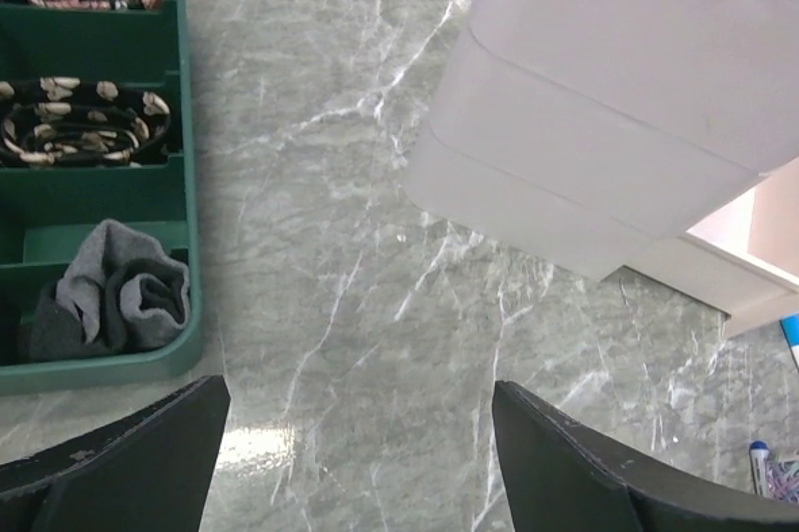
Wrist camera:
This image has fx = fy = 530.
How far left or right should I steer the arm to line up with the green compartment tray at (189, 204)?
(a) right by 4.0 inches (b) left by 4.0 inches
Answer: (b)
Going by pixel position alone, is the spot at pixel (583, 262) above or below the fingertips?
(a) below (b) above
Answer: (b)
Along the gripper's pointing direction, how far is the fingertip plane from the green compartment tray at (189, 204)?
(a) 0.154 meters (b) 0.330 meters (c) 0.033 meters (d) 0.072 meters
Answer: (a)
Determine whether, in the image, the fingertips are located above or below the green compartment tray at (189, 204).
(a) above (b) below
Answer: (b)
